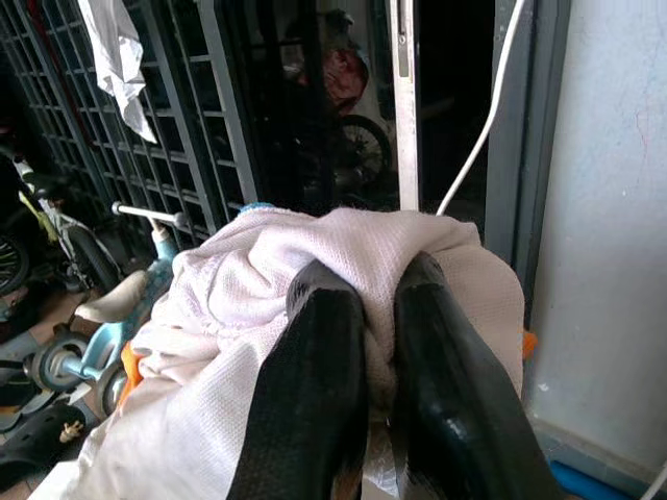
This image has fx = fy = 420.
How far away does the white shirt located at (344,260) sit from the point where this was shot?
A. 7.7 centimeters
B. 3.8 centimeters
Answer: A
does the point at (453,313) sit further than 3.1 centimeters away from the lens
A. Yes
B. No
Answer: A
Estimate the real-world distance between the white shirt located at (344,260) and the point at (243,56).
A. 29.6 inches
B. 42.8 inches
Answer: B
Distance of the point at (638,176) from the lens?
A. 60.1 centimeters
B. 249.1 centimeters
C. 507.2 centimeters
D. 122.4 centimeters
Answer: A
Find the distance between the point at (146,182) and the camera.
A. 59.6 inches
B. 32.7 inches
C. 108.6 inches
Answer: A
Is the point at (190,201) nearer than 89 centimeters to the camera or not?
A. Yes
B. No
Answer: B
